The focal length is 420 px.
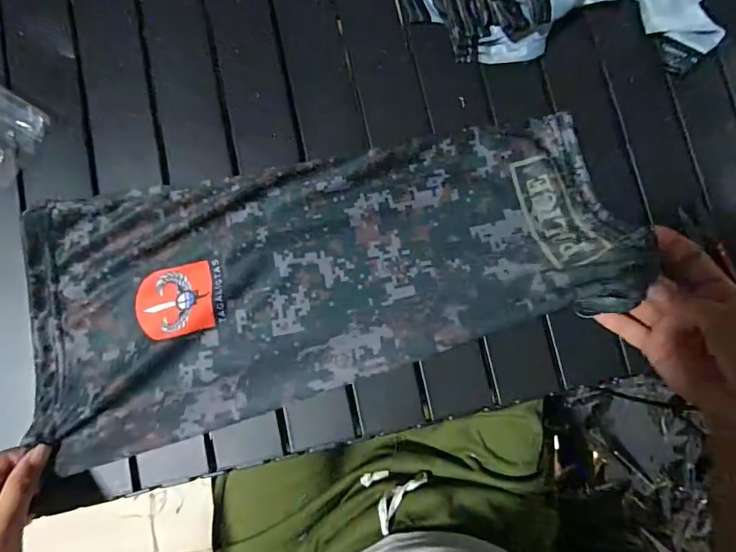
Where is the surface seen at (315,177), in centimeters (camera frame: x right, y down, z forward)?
(-4.5, -8.4, 35.7)

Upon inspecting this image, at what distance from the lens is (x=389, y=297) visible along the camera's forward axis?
35.0 centimetres

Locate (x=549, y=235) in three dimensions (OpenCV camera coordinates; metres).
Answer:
(0.151, -0.034, 0.349)

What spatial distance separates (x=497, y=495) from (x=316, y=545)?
0.17m

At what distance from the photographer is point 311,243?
0.35 meters

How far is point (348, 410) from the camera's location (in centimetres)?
34.3

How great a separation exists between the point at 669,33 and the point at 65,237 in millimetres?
556

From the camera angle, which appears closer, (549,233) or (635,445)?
(549,233)

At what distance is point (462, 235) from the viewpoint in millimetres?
361

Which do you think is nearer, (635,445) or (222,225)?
(222,225)

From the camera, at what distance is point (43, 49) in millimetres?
367

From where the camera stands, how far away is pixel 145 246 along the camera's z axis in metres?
0.34

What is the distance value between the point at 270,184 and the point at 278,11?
169 mm

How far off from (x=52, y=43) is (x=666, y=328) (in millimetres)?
552

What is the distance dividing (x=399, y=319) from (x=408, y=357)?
0.208ft

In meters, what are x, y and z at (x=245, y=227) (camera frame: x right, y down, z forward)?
(-0.102, -0.040, 0.350)

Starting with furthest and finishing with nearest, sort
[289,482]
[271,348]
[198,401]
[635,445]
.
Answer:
1. [635,445]
2. [289,482]
3. [271,348]
4. [198,401]

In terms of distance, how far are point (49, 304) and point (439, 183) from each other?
334 mm

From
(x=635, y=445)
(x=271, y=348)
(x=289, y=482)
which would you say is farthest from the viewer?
(x=635, y=445)

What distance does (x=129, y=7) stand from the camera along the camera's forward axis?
380mm

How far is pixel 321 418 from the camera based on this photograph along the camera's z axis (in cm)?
34.2

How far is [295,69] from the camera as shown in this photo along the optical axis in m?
0.38

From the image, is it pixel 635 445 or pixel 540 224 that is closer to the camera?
pixel 540 224
